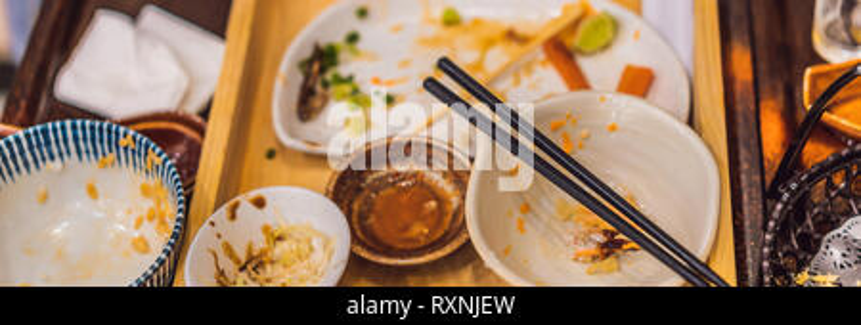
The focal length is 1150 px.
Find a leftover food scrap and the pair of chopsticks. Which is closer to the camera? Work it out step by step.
Leftover food scrap: pixel (278, 259), depth: about 67.9 cm
Pair of chopsticks: pixel (563, 180), depth: about 60.8 cm
Depths: 60.8 < 67.9
Closer: pair of chopsticks
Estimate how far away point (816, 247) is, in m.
0.632
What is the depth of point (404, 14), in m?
0.839
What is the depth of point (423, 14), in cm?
83.9
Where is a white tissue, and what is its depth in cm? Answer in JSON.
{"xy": [121, 71], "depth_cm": 85.1}
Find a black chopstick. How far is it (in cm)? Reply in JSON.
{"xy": [574, 169], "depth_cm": 61.4}
